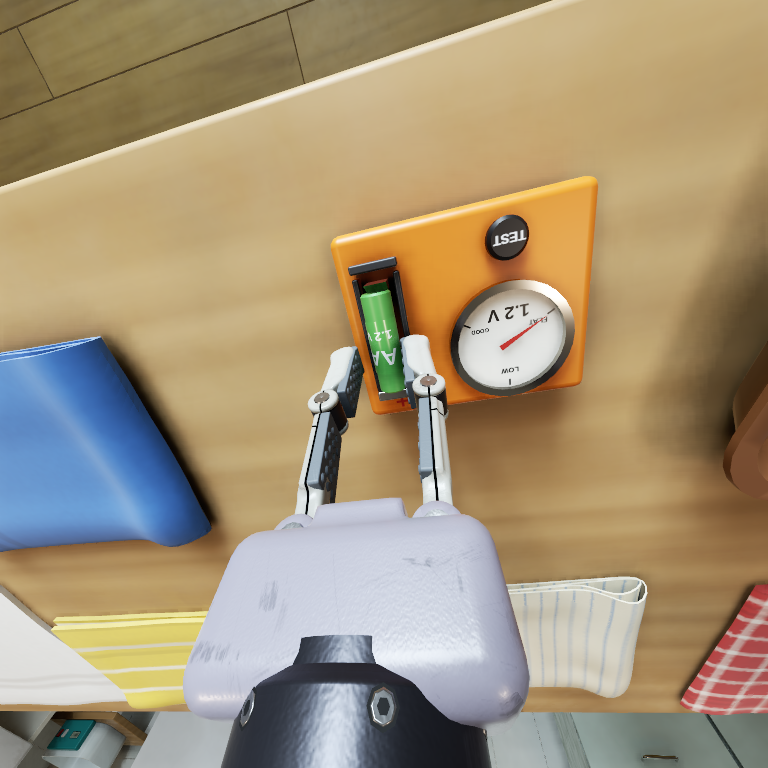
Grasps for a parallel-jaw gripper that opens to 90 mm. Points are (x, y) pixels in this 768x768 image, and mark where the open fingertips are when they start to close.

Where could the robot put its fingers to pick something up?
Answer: [[450, 392], [579, 275]]

